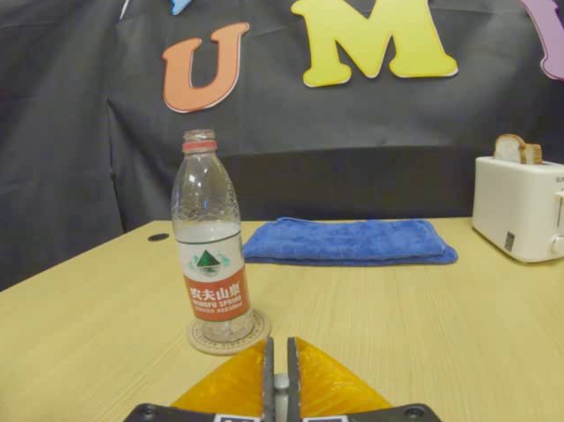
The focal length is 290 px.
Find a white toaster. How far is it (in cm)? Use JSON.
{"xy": [525, 200], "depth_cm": 31.4}
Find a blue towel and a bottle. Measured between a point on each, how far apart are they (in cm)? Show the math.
Blue towel: at (295, 242), depth ≈ 51.8 cm
Bottle: at (205, 202), depth ≈ 22.8 cm
Gap across the image ≈ 10.1 cm
Depth gap = 51.8 − 22.8 = 29.0 cm
Distance = √(gap across the image² + depth gap²) = √(10.1² + 29.0²) = 30.7 cm
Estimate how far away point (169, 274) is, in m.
0.480
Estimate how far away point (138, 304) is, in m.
0.376
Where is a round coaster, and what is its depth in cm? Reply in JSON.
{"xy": [208, 346], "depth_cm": 27.1}
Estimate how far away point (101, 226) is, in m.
0.868
